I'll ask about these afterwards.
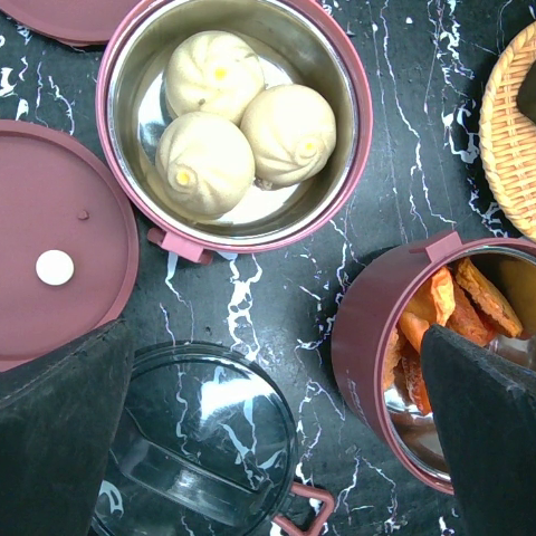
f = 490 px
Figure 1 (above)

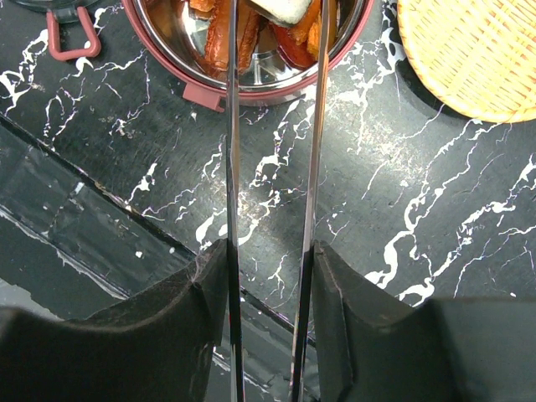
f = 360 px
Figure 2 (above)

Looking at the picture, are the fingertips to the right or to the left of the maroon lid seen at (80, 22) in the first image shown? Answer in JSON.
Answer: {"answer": "right"}
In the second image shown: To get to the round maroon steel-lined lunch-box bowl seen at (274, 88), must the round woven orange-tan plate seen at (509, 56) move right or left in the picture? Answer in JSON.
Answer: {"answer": "left"}
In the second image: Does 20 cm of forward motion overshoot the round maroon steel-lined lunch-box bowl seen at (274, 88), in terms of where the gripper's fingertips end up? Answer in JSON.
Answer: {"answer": true}
